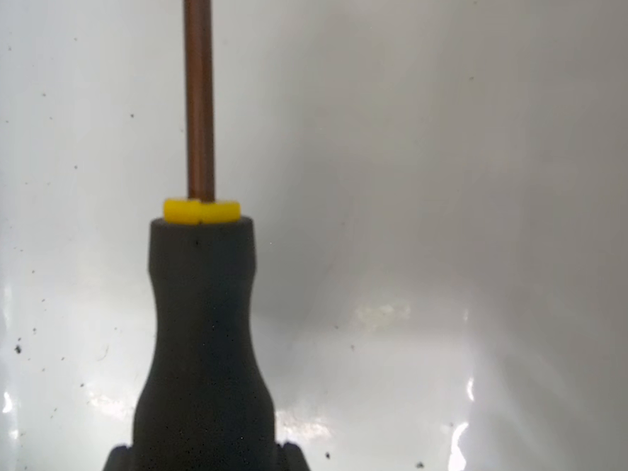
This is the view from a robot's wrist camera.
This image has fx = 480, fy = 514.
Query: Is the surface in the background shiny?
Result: Yes, it shows bright reflections.
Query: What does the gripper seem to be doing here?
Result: Picking up or holding a screwdriver
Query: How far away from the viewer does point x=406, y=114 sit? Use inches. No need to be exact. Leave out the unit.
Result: 5
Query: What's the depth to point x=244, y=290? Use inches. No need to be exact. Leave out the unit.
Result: 3
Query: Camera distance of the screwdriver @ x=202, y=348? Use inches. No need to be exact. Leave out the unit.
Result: 3
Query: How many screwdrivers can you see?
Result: There is one screwdriver.
